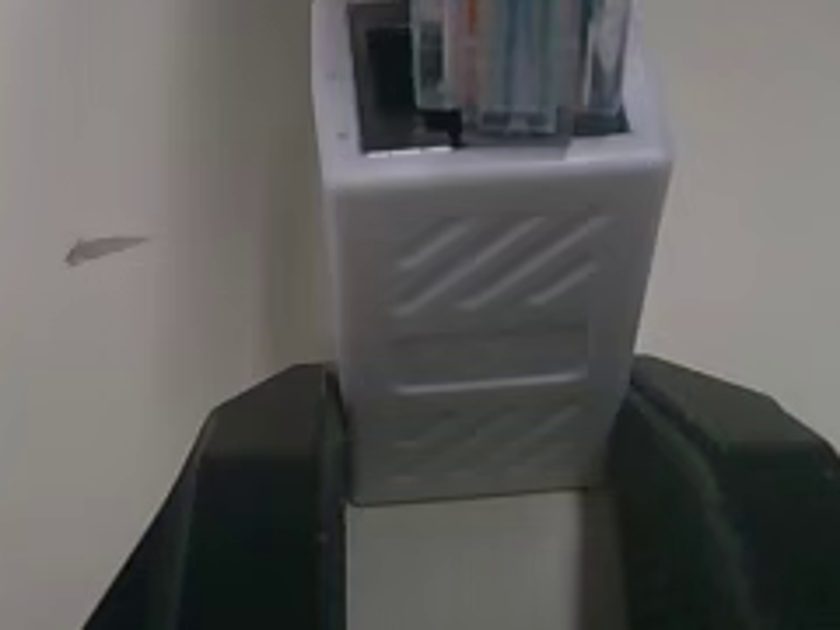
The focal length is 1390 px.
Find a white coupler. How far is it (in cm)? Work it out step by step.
Pixel: (488, 274)
Endpoints: (334, 253), (654, 225)
Size in the image = sqrt((654 - 334)**2 + (253 - 225)**2) = 321 px
True size ~ 1.9 cm
Depth = focal length * true size / size in the image = 1390 * 1.9 / 321 = 8.2 cm
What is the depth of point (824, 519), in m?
0.07
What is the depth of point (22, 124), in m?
0.13
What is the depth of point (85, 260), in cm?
11.8
